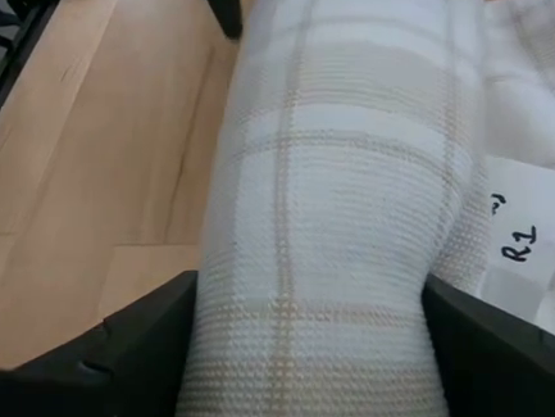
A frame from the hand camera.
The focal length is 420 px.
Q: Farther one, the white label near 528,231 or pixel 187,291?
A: white label near 528,231
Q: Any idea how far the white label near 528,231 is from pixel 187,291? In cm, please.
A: 11.0
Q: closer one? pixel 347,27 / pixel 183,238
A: pixel 347,27
